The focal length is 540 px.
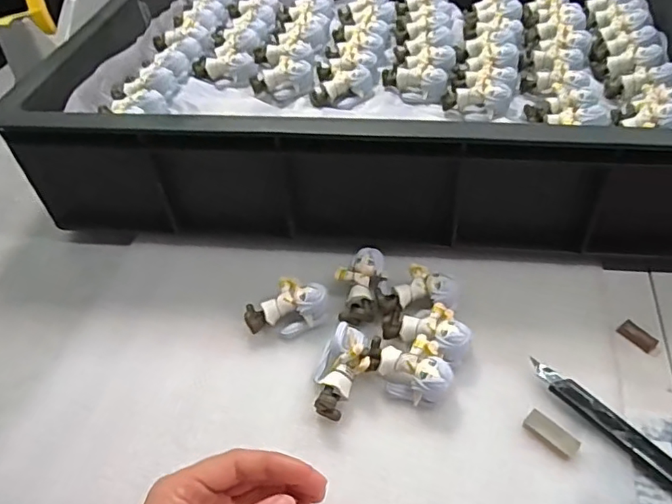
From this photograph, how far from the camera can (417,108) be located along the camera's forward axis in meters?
0.529

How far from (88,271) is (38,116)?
129mm

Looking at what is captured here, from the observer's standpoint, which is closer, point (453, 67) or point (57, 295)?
point (57, 295)

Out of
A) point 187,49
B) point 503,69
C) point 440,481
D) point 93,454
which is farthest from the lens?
point 187,49

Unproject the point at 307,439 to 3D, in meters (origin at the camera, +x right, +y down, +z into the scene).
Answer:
(-0.018, 0.123, 0.353)

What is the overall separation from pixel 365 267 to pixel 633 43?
1.203 feet

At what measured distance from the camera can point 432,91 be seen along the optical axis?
1.708ft

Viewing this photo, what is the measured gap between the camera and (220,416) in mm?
369

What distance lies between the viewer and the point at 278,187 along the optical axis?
1.409ft

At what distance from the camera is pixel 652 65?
1.620 feet

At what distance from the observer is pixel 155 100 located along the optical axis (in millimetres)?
513

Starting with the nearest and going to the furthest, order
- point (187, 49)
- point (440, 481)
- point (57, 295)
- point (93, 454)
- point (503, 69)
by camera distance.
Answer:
point (440, 481)
point (93, 454)
point (57, 295)
point (503, 69)
point (187, 49)

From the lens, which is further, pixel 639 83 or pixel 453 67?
pixel 453 67

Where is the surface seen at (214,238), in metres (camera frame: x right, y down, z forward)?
(-0.105, -0.012, 0.476)

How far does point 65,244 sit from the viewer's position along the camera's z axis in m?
0.500

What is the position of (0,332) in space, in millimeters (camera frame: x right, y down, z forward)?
(-265, 64, 438)

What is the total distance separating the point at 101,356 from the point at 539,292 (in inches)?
13.44

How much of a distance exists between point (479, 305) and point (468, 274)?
0.032 m

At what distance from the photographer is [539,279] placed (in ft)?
1.404

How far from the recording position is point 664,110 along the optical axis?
0.434 metres

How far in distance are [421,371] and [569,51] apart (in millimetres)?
371

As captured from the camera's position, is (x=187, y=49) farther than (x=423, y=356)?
Yes

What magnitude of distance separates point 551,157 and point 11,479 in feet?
1.373
